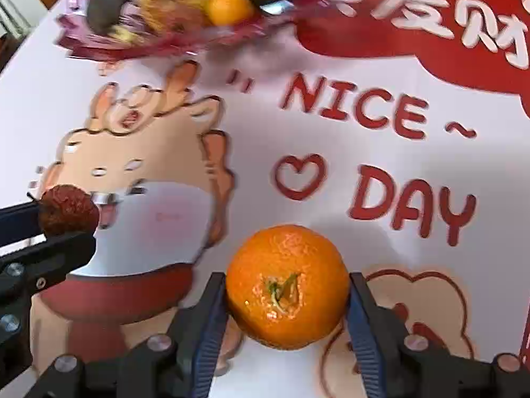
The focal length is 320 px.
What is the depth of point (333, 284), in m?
0.103
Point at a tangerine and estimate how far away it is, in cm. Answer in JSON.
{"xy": [286, 277], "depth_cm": 10.0}
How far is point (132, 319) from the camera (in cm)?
16.7
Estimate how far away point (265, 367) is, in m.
0.148
